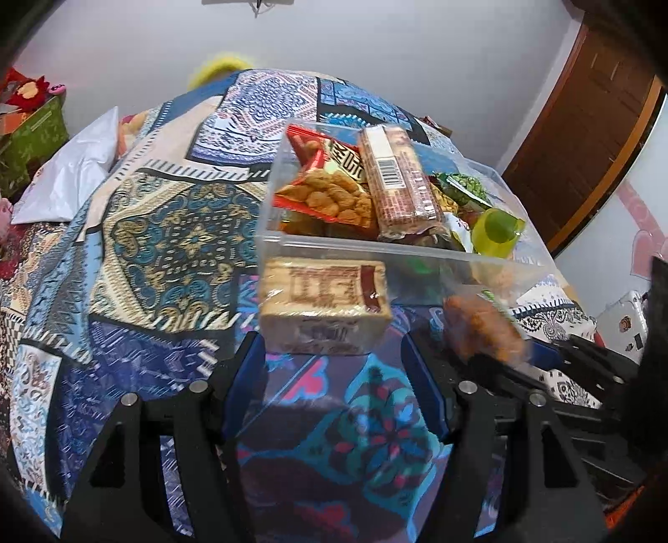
Question: How far away does point <410, 187> sit from the point where this was shot?
Answer: around 16.4 centimeters

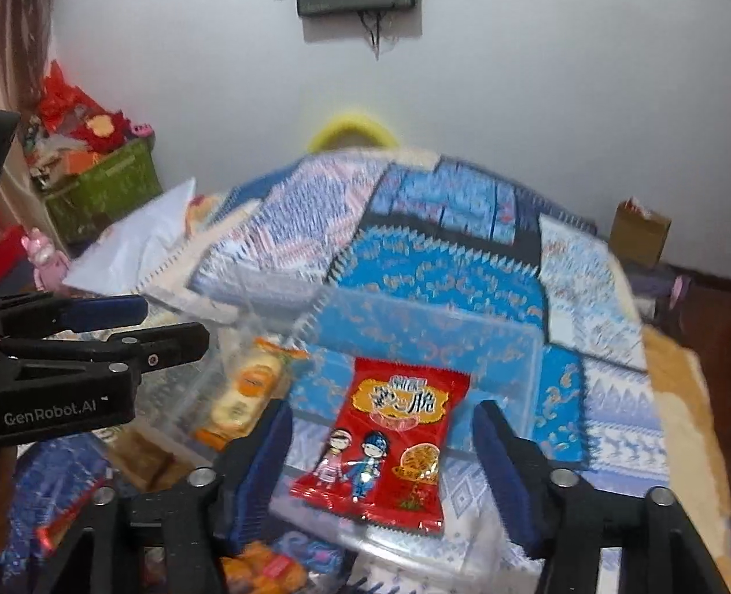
Question: How far away does point <357, 312> sit from the point where this was shot?
Answer: around 33.6 centimeters

